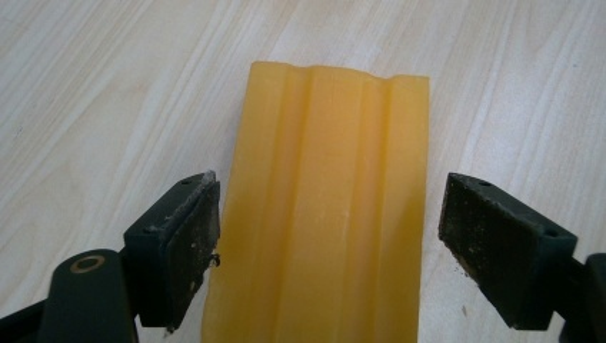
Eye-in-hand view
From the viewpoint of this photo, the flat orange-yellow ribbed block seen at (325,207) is 10.8 cm away.
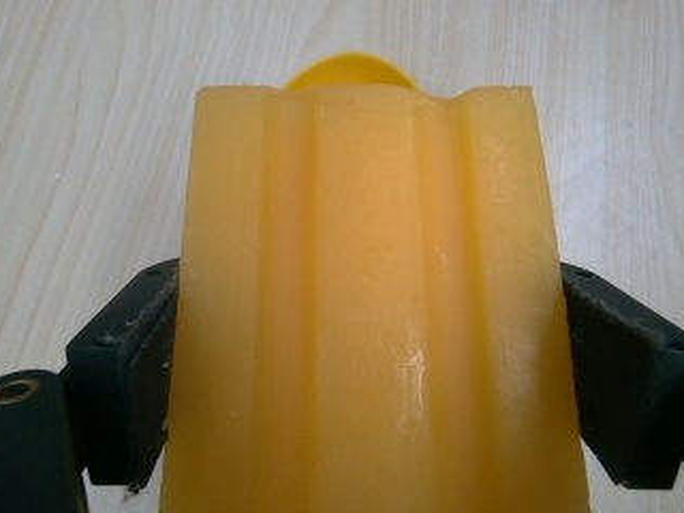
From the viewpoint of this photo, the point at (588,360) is 7.9 cm away.
